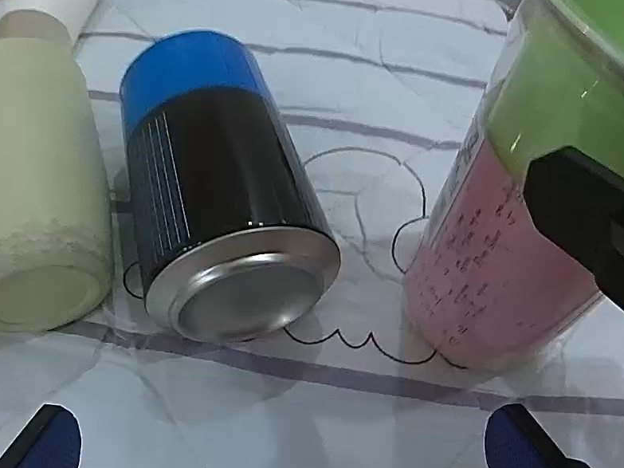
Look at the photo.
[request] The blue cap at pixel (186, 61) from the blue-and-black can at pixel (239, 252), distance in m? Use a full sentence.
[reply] The blue-and-black can at pixel (239, 252) lies at a distance from the blue cap at pixel (186, 61) of about 0.086 m.
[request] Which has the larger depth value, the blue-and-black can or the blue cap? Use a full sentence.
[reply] Comparing how far the blue-and-black can and the blue cap are from the camera, the farther is the blue cap.
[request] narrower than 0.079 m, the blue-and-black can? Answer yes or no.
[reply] Yes
